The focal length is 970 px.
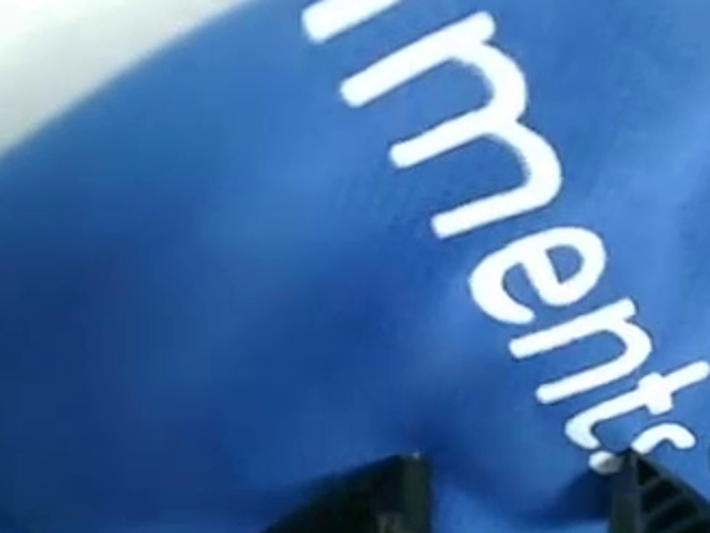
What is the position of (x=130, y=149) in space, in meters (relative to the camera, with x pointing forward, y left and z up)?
(0.101, 0.022, 0.011)

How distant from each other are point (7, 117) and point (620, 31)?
0.060 meters

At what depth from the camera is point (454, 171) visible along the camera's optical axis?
0.101m

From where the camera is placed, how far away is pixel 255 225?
0.343 ft

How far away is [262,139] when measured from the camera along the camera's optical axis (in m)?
0.100

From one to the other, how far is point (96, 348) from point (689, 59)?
70mm

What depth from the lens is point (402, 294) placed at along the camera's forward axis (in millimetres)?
110

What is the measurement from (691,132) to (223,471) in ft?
0.226

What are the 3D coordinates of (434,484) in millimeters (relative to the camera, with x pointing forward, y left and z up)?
(124, -10, -28)

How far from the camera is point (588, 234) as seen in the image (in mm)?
106

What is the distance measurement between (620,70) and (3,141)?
6.1cm

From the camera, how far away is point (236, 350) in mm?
113

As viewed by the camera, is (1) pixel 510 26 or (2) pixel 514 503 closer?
(1) pixel 510 26

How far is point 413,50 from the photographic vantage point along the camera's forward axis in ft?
0.315

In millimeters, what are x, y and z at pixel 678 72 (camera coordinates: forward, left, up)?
(94, -32, 19)

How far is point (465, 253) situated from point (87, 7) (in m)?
0.044

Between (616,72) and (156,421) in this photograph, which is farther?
(156,421)

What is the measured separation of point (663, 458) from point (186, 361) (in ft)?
0.200

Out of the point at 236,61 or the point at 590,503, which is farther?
the point at 590,503

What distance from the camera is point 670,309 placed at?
11.1 cm

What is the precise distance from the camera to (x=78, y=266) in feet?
0.351
